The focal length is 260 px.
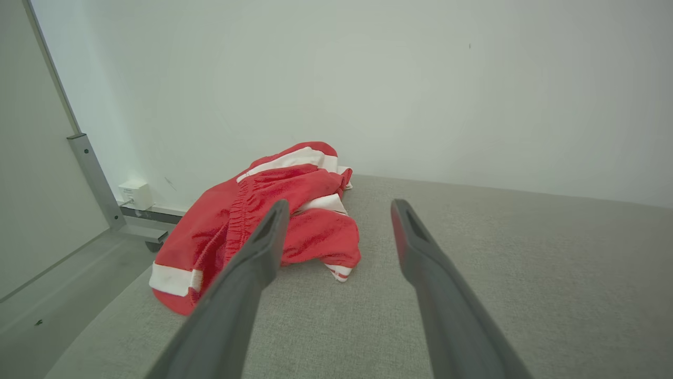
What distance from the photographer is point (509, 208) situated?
15.29 inches

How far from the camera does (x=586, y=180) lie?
578 mm

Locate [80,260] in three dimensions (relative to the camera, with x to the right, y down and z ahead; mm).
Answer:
(-858, 196, 803)

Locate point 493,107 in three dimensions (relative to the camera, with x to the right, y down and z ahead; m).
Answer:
(0.344, -0.208, 0.557)

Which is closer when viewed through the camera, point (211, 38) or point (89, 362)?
point (89, 362)

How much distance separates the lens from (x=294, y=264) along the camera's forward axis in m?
0.293

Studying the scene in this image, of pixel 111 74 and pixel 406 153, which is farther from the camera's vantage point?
pixel 111 74

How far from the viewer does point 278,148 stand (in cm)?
71.0

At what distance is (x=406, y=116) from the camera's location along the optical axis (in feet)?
1.980

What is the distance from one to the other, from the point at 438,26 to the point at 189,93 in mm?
649

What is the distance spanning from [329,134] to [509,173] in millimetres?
454

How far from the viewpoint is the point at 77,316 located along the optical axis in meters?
0.632

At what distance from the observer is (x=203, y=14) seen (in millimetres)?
596

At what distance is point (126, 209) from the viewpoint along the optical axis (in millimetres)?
884

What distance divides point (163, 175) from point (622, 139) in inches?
49.39

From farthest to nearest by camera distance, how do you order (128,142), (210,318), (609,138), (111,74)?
(128,142) → (111,74) → (609,138) → (210,318)

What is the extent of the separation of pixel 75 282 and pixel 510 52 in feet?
4.246
